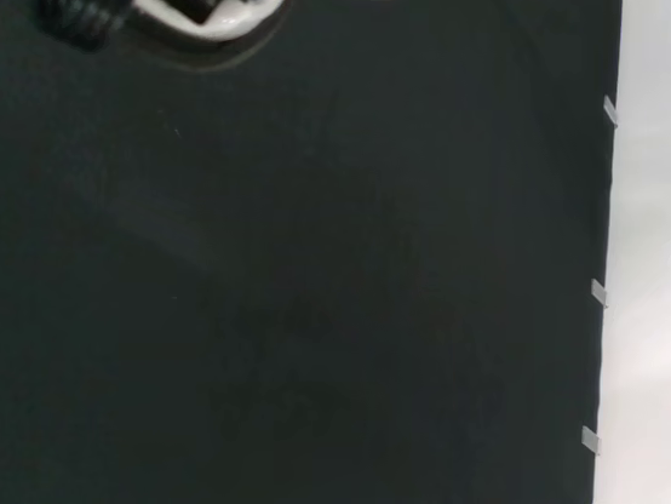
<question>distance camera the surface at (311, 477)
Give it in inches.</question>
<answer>Approximately 17.1 inches.</answer>
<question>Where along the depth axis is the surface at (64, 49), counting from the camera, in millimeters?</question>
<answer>Approximately 336 millimeters.</answer>
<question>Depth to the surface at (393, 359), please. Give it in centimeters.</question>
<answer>Approximately 51.1 centimeters.</answer>
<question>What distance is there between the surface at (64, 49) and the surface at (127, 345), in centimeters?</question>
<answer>Approximately 13.7 centimeters.</answer>
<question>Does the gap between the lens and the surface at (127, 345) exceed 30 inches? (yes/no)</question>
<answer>No.</answer>
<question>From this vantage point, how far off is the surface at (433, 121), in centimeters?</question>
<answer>Approximately 58.7 centimeters.</answer>
